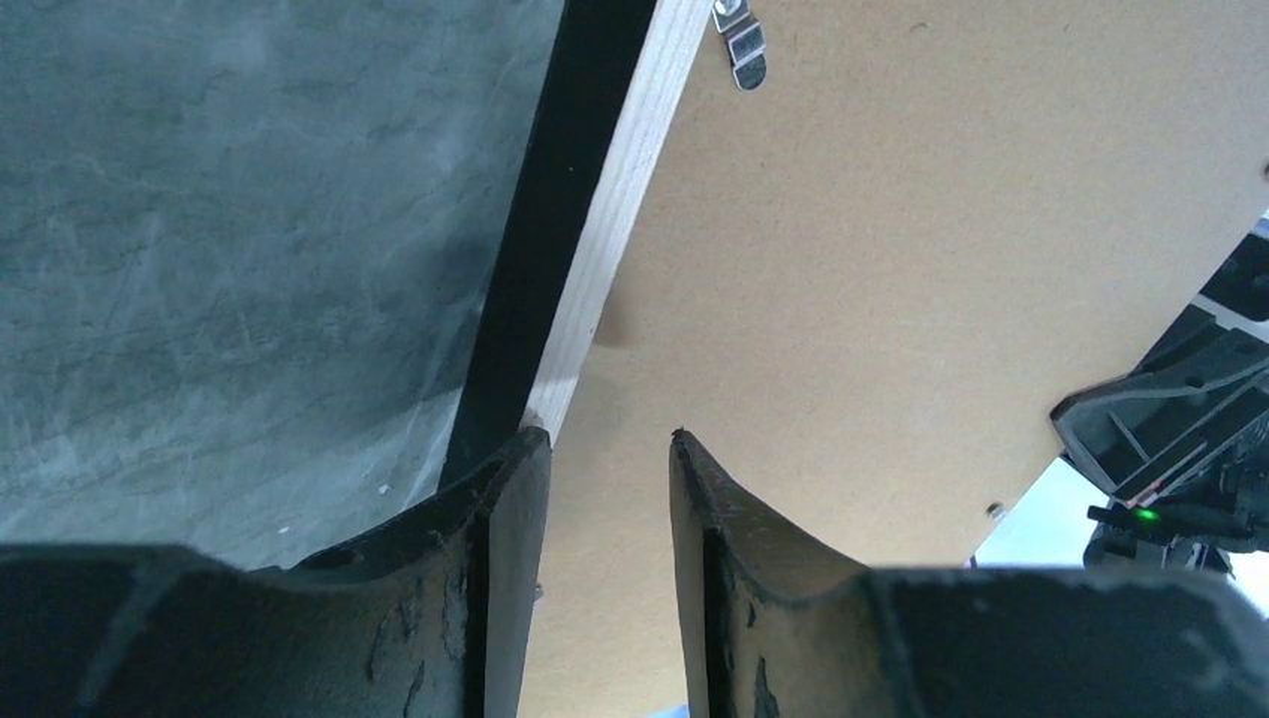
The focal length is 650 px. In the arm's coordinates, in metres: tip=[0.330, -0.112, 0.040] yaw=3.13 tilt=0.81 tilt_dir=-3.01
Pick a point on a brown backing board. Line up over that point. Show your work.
Brown backing board: pixel (940, 217)
Going straight down, the gripper lands at: (562, 403)
Gap right in the picture ≈ 0.120 m
Gap up in the picture ≈ 0.014 m
Picture right, in the arm's axes = (cos(yaw), sin(yaw)) = (cos(3.13), sin(3.13)) = (-1.000, 0.012)
Picture up, in the arm's axes = (-sin(yaw), cos(yaw)) = (-0.012, -1.000)
Move = gap right × picture right + gap up × picture up = 0.120 × (-1.000, 0.012) + 0.014 × (-0.012, -1.000) = (-0.120, -0.013) m
Goal = tip + move = (0.330, -0.112) + (-0.120, -0.013) = (0.210, -0.125) m
Length of the move = √((-0.120)² + (-0.013)²) = 0.121 m
Lined up before the move (within 0.02 m)? 0.121 ≥ 0.02, so no
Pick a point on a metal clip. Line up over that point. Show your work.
Metal clip: pixel (751, 51)
Going straight down, the gripper lands at: (562, 403)
Gap right in the picture ≈ 0.056 m
Gap up in the picture ≈ 0.069 m
Picture right, in the arm's axes = (cos(yaw), sin(yaw)) = (cos(3.13), sin(3.13)) = (-1.000, 0.012)
Picture up, in the arm's axes = (-sin(yaw), cos(yaw)) = (-0.012, -1.000)
Move = gap right × picture right + gap up × picture up = 0.056 × (-1.000, 0.012) + 0.069 × (-0.012, -1.000) = (-0.057, -0.068) m
Goal = tip + move = (0.330, -0.112) + (-0.057, -0.068) = (0.273, -0.180) m
Length of the move = √((-0.057)² + (-0.068)²) = 0.089 m
Lined up before the move (within 0.02 m)? 0.089 ≥ 0.02, so no
